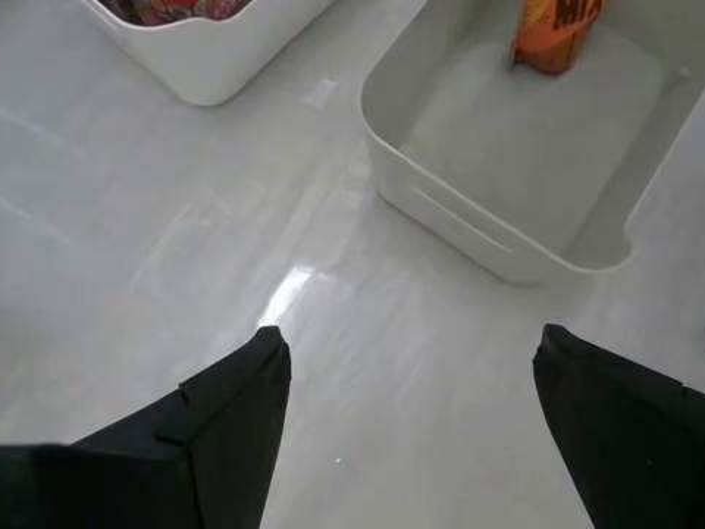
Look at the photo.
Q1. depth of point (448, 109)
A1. About 0.292m.

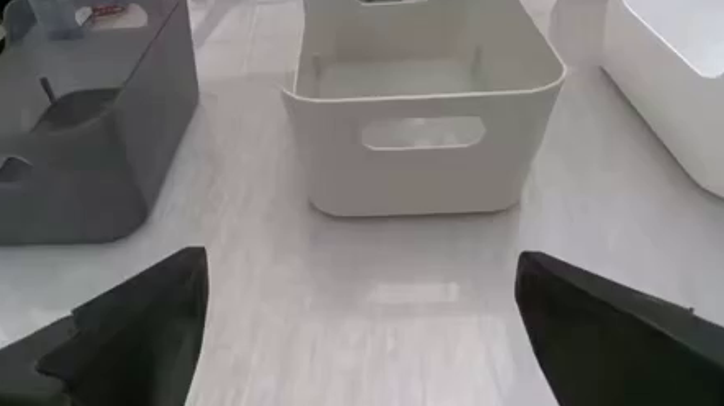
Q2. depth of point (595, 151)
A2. About 0.347m.

